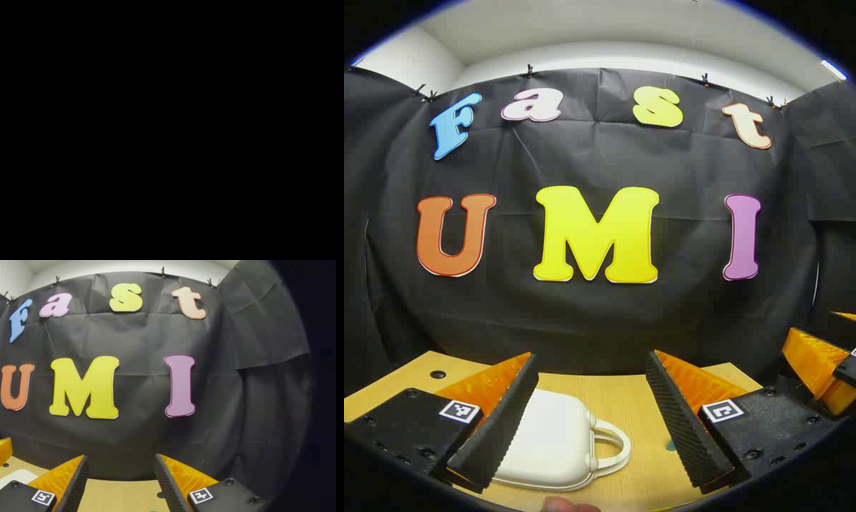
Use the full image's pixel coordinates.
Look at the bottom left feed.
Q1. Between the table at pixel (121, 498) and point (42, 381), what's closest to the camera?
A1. the table at pixel (121, 498)

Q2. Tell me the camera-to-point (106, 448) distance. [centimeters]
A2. 68.2cm

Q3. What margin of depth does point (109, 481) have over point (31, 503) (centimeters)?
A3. 62.4cm

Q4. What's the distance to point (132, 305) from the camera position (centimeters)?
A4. 76.4cm

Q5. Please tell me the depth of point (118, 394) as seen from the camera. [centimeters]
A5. 71.2cm

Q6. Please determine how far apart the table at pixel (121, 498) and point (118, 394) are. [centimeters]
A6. 54.6cm

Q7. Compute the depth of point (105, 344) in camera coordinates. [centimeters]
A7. 71.7cm

